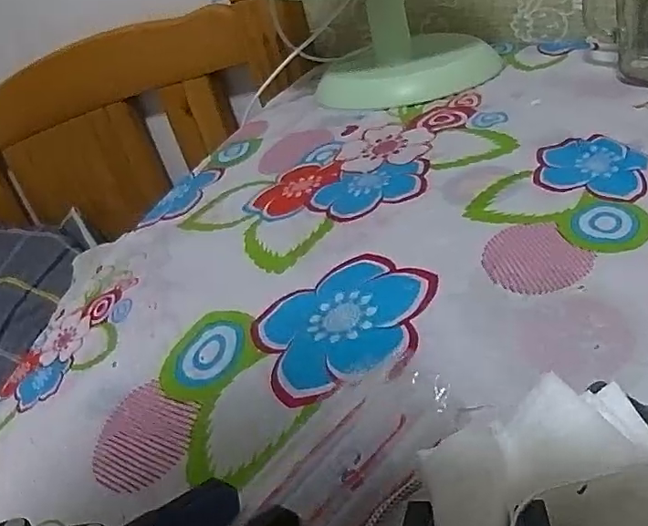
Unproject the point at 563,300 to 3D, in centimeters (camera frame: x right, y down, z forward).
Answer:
(10.0, 1.4, 22.0)

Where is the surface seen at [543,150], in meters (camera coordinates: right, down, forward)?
(0.132, -0.074, 0.330)

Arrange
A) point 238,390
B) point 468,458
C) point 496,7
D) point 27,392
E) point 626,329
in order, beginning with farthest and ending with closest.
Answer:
point 496,7
point 27,392
point 238,390
point 626,329
point 468,458

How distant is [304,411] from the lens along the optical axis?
217mm

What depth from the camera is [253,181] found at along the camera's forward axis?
40.9 cm

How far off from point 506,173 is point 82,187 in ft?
2.63

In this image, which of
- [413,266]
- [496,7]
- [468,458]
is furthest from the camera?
[496,7]

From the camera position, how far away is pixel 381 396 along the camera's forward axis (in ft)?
0.69

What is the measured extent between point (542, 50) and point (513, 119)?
18.3 centimetres

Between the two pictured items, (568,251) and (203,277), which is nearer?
(568,251)

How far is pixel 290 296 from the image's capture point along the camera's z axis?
0.28 meters

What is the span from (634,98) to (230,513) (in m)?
0.40

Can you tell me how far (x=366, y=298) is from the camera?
0.26m

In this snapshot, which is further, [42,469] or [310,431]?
[42,469]

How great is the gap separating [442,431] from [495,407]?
0.02 m

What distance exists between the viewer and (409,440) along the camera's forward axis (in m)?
0.19

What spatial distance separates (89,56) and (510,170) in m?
0.67

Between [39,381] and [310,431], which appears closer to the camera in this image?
[310,431]

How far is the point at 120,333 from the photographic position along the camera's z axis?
1.006 feet

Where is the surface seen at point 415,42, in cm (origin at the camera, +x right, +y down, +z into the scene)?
(7.8, -22.2, 52.8)

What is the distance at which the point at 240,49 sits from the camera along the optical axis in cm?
64.1

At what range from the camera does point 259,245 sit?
0.33 metres

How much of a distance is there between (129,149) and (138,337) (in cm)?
60.5
